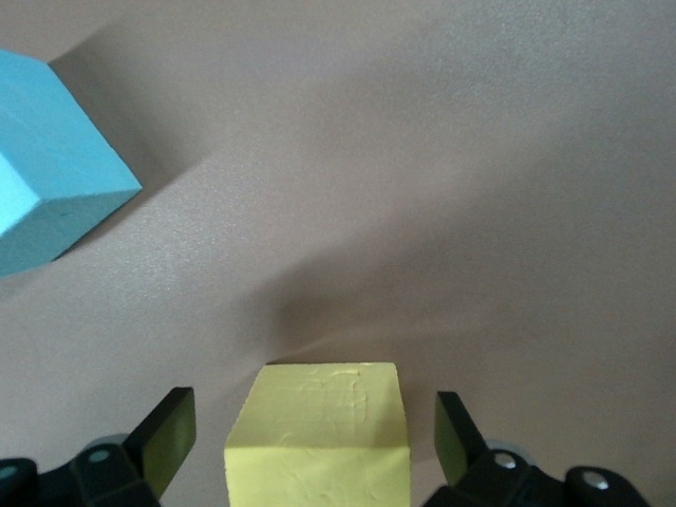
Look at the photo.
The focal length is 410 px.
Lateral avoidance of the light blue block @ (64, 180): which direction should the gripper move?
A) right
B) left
A) right
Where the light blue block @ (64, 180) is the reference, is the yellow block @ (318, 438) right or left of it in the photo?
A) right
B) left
A) right
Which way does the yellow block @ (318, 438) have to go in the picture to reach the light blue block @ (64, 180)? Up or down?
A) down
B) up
B) up
